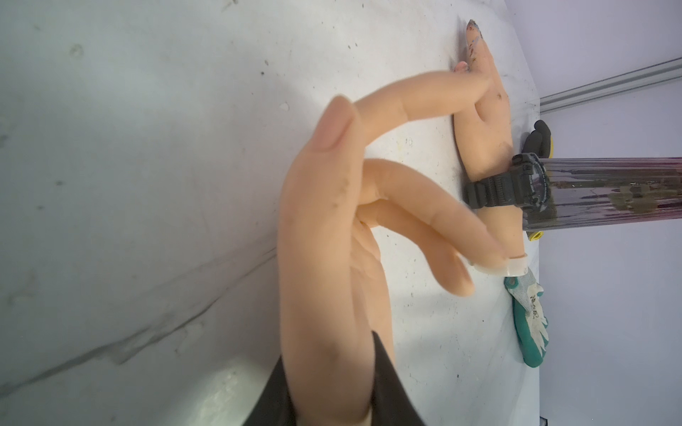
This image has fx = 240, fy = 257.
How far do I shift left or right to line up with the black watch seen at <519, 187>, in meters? 0.168 meters to the right
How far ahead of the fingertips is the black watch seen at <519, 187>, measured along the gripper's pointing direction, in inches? About 5.5 inches
